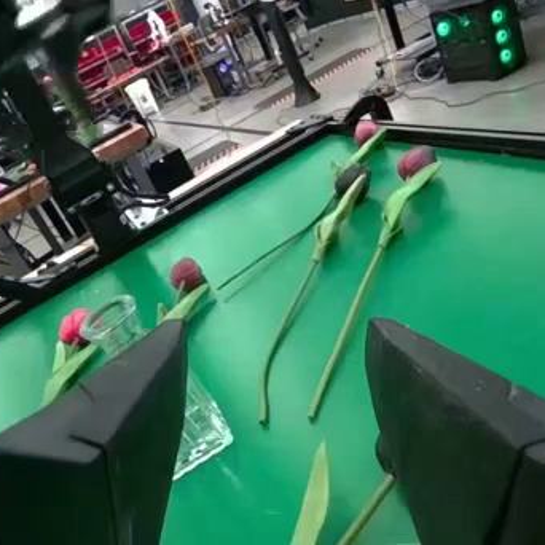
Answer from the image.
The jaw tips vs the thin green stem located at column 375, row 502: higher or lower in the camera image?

higher

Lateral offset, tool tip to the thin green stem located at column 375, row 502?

6.0 centimeters to the right

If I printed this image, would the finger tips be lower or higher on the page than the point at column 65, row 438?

higher

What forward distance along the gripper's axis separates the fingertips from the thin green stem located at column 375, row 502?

9.4 centimeters

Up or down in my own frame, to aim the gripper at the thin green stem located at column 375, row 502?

down

